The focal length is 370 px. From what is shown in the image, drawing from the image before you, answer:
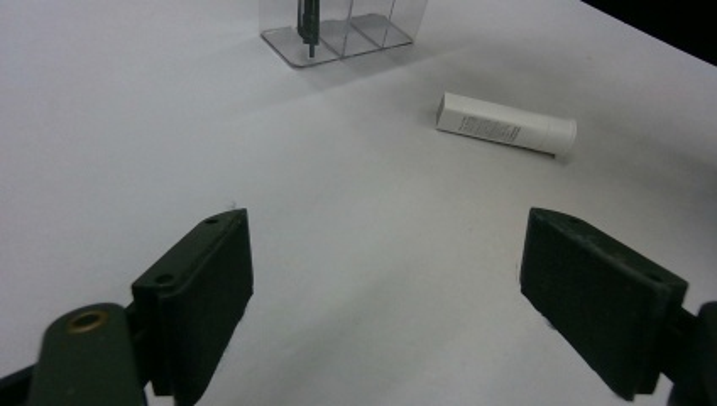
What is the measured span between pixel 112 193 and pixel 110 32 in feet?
0.505

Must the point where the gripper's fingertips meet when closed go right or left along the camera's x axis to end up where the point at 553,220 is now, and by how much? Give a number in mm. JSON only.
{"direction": "right", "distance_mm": 37}

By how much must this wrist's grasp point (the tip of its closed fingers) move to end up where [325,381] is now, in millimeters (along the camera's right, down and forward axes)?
(-22, 60, 25)

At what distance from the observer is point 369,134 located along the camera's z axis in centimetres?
23.7

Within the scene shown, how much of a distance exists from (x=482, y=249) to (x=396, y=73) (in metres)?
0.166

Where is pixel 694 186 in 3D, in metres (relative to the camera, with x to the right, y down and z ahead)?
(0.246, -0.012, 0.266)

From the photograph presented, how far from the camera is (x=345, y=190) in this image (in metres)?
0.203

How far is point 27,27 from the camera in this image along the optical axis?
243mm

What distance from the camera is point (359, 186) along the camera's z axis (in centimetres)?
20.6

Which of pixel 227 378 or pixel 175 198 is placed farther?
pixel 175 198

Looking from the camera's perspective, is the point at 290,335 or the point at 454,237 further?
the point at 454,237

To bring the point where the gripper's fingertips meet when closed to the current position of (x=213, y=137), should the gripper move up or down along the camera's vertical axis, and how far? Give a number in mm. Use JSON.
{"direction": "up", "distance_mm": 45}

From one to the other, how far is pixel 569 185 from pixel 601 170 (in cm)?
4.0

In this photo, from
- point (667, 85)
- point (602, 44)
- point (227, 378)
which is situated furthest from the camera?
point (602, 44)

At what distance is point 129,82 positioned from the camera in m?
0.228

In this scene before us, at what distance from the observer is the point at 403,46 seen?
325mm

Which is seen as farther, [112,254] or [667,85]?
[667,85]

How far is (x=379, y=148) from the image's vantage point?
0.231 metres

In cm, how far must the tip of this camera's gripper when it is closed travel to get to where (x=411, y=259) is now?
7.3

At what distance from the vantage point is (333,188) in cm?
20.2

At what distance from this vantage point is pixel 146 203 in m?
0.173

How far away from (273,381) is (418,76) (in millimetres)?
245

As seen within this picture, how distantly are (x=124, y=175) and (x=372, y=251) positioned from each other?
5.09 inches

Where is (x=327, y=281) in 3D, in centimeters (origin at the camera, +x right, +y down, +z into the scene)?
(-1.4, 3.5, 16.5)

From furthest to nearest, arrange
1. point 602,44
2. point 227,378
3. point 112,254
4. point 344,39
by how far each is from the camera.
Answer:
point 602,44
point 344,39
point 112,254
point 227,378

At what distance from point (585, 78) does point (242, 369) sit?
0.385m

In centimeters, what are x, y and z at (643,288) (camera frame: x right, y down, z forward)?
(4.9, 1.5, 6.3)
